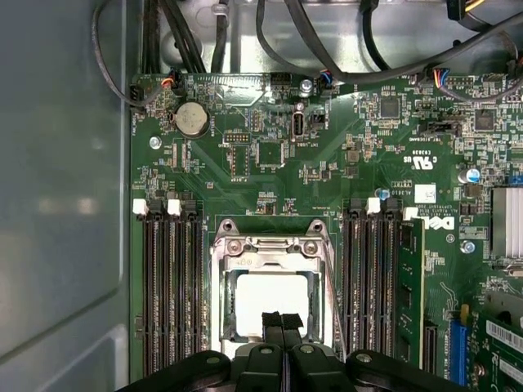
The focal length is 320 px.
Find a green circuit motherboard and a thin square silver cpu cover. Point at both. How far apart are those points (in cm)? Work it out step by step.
Green circuit motherboard: pixel (326, 172), depth ≈ 20.0 cm
Thin square silver cpu cover: pixel (266, 259), depth ≈ 19.5 cm
Difference in the image plane ≈ 6.4 cm
Depth difference = 20.0 − 19.5 = 0.5 cm
Distance = √(difference in the image plane² + depth difference²) = √(6.4² + 0.5²) = 6.4 cm
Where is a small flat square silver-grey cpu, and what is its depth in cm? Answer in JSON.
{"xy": [270, 297], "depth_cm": 19.3}
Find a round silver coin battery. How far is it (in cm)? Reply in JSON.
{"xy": [191, 119], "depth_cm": 19.7}
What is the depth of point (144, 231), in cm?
19.9
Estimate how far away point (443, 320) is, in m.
0.200
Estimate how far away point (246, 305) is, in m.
0.194
